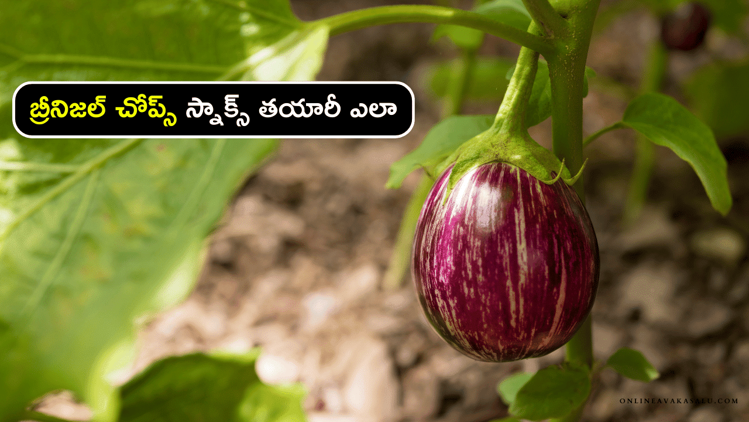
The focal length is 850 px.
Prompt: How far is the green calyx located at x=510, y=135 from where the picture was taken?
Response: About 0.323 m

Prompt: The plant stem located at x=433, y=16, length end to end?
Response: About 0.086 m

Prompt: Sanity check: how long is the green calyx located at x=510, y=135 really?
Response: About 0.072 m

